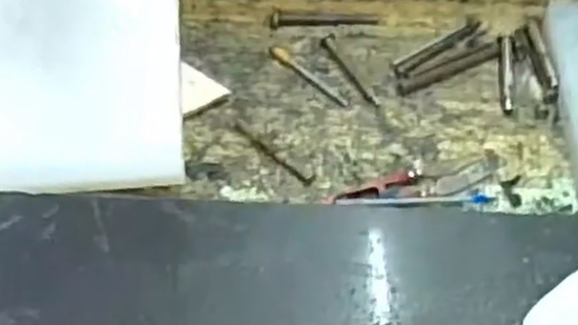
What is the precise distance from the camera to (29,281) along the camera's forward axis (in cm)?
40.5

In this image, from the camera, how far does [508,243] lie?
421 millimetres

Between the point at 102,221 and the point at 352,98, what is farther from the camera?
the point at 352,98

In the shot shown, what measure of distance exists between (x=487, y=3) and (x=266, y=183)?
0.24 m

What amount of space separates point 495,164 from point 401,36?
144 mm

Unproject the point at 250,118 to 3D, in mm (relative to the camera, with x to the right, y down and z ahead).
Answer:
(-27, -31, 527)

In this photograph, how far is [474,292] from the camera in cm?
40.1

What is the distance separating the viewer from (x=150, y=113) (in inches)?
19.14

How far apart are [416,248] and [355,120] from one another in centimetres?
13.1

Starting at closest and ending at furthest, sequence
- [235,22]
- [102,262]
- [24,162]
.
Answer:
[102,262] → [24,162] → [235,22]

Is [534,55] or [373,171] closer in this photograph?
[373,171]

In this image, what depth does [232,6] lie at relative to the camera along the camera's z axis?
1.986 ft

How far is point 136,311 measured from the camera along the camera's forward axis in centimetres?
39.2

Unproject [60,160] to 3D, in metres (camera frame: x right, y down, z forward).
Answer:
(-0.144, -0.001, 0.475)

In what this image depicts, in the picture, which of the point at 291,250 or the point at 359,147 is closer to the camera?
the point at 291,250

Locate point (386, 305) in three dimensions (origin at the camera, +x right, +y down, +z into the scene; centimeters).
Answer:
(5.1, 7.5, 39.7)

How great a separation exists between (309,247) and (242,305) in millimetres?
53

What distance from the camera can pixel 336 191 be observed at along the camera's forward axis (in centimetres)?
48.0

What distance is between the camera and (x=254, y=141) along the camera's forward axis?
20.22 inches

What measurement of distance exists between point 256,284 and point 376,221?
0.08 m

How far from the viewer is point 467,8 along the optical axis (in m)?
0.59

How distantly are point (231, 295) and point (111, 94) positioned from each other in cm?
16.9

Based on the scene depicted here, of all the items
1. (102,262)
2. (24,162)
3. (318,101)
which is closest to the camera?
(102,262)
